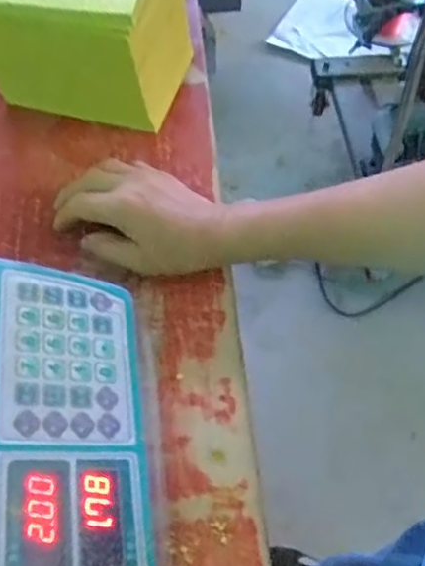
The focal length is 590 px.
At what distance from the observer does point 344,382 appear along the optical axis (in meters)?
1.261

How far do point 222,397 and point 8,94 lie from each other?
1.184 feet

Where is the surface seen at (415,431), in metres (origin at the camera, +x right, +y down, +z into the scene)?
(0.429, 0.313, 1.254)

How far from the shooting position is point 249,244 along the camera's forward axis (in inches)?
17.30

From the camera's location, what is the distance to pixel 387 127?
1.186 metres

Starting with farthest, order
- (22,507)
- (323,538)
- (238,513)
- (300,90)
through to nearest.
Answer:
(300,90) > (323,538) > (238,513) > (22,507)

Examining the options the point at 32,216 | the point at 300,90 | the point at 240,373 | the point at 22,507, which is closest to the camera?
the point at 22,507

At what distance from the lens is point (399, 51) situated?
63.47 inches

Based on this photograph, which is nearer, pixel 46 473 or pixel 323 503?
pixel 46 473

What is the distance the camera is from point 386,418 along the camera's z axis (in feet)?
4.130

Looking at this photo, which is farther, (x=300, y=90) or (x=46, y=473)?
(x=300, y=90)

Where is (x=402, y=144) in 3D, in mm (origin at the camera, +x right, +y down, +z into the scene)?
(379, -275, 1181)

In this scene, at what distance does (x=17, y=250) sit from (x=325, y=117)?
1318 mm

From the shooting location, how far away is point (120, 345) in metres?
0.406

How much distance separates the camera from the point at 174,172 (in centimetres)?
53.6

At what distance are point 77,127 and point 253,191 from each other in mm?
1179

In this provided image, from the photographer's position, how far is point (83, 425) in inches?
14.27

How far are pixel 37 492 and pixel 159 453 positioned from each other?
0.097 metres

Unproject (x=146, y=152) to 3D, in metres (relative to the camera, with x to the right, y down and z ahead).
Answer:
(-0.061, -0.121, 0.545)

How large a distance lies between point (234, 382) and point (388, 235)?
152mm

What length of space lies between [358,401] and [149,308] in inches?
35.81

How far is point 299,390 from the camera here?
1.269 meters
